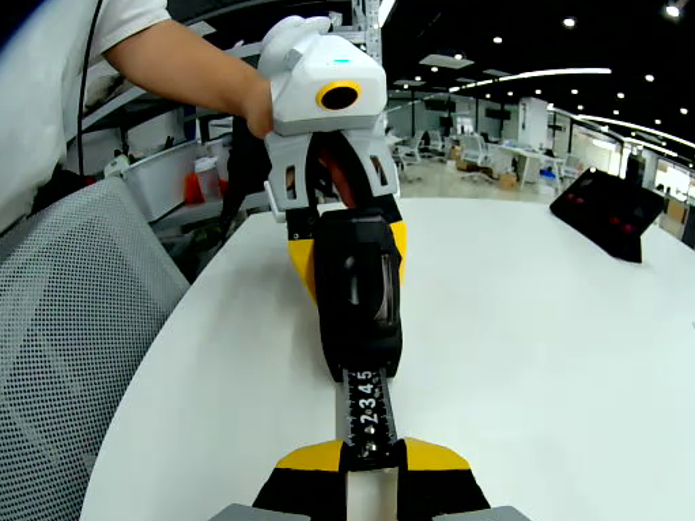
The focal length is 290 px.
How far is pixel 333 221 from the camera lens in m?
0.158

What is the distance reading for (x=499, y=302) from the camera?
0.706ft

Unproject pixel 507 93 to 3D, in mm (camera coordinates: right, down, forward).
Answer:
(2981, -3415, 4311)

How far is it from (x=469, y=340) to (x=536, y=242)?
0.237m

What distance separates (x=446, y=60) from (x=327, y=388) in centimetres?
534.7

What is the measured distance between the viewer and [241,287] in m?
0.270

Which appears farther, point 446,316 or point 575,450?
point 446,316

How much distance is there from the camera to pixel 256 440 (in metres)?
0.125

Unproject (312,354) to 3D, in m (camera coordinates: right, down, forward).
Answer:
(-0.024, 0.061, 0.182)

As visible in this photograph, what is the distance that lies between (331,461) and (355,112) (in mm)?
184

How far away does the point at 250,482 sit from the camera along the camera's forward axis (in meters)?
0.102

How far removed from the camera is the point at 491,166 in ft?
12.863

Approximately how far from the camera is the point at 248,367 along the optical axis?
17.3cm

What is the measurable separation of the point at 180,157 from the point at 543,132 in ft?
18.608

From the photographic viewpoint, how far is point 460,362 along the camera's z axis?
163mm

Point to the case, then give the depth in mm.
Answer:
(358, 290), 145 mm

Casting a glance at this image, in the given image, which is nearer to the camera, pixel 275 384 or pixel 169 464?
pixel 169 464

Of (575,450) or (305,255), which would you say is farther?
(305,255)
